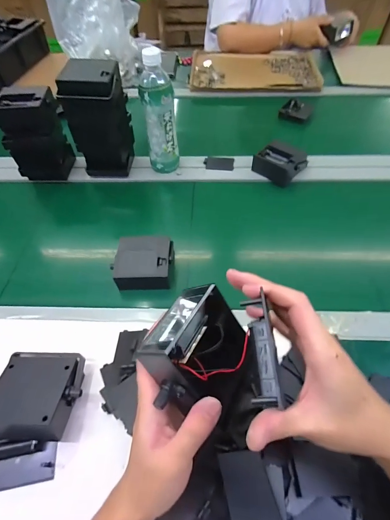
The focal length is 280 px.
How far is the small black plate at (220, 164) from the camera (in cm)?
63.5
